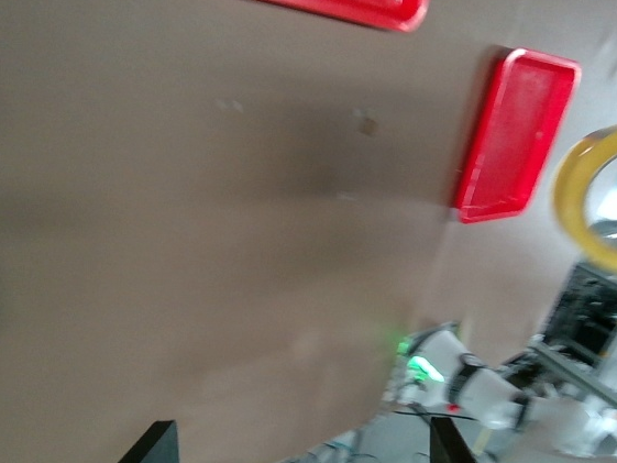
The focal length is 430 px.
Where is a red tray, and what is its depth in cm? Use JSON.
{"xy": [533, 84], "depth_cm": 86.9}
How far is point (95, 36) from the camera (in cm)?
40.8
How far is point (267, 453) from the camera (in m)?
0.917
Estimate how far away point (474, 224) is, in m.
0.983
